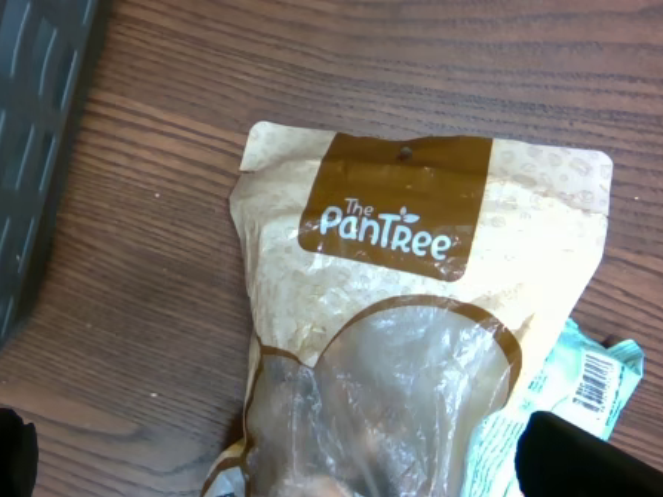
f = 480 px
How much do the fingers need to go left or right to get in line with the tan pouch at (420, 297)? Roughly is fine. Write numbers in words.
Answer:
right by seven centimetres
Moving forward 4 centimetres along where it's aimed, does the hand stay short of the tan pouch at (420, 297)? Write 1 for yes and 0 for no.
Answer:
1
